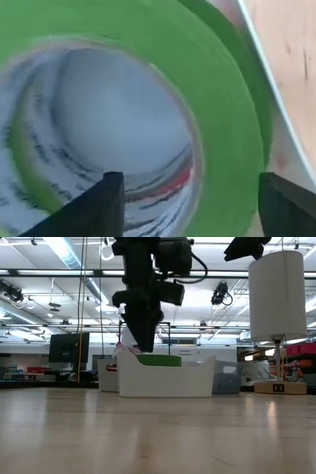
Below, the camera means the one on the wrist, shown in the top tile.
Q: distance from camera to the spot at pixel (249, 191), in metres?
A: I'd estimate 0.11 metres.
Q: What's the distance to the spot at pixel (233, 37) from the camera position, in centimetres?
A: Around 11 centimetres.
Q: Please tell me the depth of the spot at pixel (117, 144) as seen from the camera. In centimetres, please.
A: Somewhere near 18 centimetres.
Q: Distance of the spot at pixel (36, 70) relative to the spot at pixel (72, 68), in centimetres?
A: About 4 centimetres, straight-line.
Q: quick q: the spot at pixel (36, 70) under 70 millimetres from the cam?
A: No.
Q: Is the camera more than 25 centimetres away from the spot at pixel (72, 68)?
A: No.
